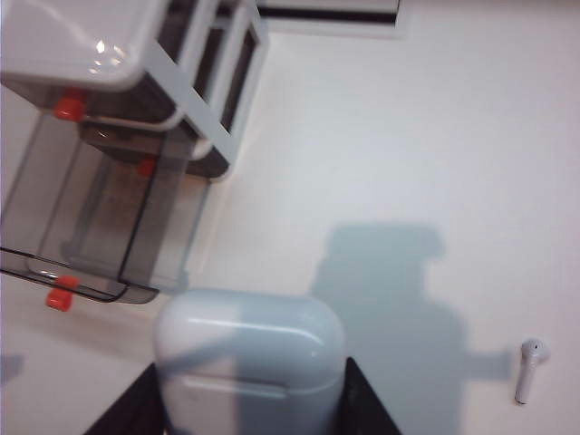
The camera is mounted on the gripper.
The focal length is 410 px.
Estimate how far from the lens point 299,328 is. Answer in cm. Approx. 8.3cm.
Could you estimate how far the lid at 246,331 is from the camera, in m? Approx. 0.083m.
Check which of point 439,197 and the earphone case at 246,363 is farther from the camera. Point 439,197.
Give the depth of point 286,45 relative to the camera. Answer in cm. Approx. 41.0cm.
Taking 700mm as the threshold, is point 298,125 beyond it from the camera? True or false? False.
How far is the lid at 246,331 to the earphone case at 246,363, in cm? Approx. 0.6cm.
